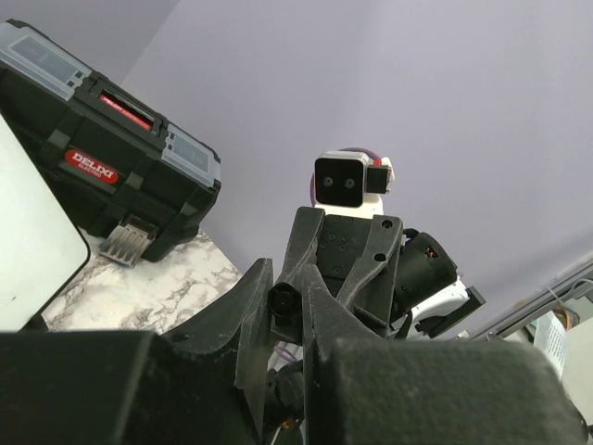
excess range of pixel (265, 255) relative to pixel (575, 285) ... 8.9 inches
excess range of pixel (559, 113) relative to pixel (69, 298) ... 5.5 inches
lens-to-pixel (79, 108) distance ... 20.9 inches
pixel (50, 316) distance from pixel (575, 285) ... 36.4 inches
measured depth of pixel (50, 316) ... 20.2 inches
